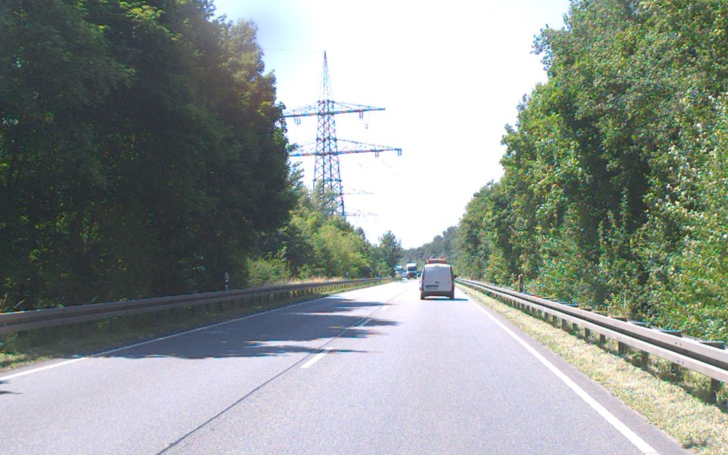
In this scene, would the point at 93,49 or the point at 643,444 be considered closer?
the point at 643,444

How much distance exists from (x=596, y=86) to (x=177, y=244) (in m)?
20.1

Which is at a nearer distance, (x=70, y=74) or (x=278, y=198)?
(x=70, y=74)

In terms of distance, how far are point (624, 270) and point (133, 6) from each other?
17141 millimetres

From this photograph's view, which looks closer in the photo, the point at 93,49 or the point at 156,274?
the point at 93,49

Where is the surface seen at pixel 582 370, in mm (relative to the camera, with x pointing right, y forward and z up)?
(3291, 15837, -2057)

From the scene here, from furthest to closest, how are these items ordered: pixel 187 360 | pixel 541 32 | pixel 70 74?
pixel 541 32 → pixel 70 74 → pixel 187 360

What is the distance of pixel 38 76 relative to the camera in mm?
26138

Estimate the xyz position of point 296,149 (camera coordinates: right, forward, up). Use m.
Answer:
(-2.93, 47.42, 3.26)

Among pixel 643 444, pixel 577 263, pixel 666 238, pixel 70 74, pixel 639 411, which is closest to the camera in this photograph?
pixel 643 444

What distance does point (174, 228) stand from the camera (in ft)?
140

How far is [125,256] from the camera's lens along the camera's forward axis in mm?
33987

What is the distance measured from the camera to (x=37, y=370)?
53.4 ft

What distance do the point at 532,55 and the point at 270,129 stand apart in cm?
1853

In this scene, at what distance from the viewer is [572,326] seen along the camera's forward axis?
2340 centimetres

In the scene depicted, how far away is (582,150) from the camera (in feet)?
111

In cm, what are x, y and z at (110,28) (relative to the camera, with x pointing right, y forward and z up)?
(-578, 2513, 433)

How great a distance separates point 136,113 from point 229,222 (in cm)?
1542

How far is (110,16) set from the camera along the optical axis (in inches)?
970

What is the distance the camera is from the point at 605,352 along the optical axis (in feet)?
58.8

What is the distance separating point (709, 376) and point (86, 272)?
21.5 metres

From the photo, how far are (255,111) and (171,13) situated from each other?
55.7 feet

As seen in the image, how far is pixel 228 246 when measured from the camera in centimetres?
5584
